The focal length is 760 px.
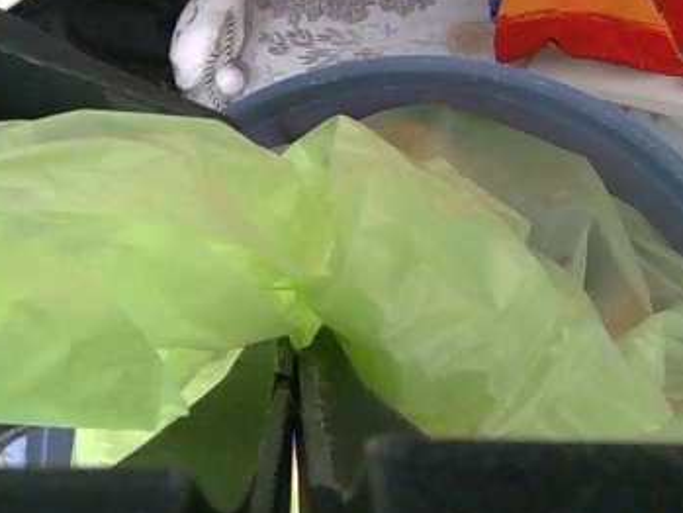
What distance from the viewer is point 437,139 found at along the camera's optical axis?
0.253 meters

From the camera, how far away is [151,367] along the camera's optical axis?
4.44 inches

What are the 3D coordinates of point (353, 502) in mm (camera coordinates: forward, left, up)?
(41, -1, -13)

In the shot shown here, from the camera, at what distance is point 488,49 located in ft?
1.805

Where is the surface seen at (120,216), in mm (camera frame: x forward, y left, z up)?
(107, 32, 6)

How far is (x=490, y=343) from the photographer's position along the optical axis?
12.9cm

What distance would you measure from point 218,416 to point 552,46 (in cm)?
45.9

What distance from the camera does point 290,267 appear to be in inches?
4.58

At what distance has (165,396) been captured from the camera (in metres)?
0.113

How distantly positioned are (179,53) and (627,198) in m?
0.414

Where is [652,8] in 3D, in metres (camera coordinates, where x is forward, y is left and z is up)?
(0.471, -0.190, 0.151)

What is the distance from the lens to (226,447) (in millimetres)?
83

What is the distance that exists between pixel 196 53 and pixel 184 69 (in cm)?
1.5

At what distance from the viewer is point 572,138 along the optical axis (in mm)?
246

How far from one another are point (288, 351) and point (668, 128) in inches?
17.68

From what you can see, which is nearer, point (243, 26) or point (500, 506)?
point (500, 506)

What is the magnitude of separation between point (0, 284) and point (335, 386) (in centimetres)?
5.0

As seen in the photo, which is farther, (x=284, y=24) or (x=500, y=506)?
(x=284, y=24)

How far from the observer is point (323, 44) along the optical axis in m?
0.588
